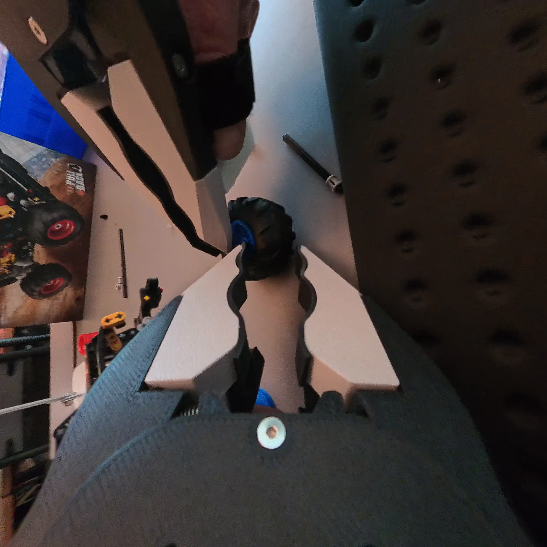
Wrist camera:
Input: the depth at the instruction booklet at pixel (44, 236) in centimeters? Round it.
Output: 34 cm
Input: the depth at the dark perforated panel at pixel (444, 207) in centimeters? Round it.
Output: 9 cm
Input: the depth at the black tyre at pixel (266, 236) in centimeters? Round it.
Output: 13 cm
Input: the depth at point (209, 427) in centimeters? Round it.
Output: 5 cm
Input: the depth at point (331, 67) in centimeters? Round it.
Output: 12 cm
Input: the depth at point (229, 309) in centimeters? Round it.
Output: 9 cm
Input: How far is point (506, 241) from where the picture was taken in centimeters? Round it.
Output: 8 cm
Input: whats closer to the camera point (307, 229) or point (479, 408)
Output: Point (479, 408)
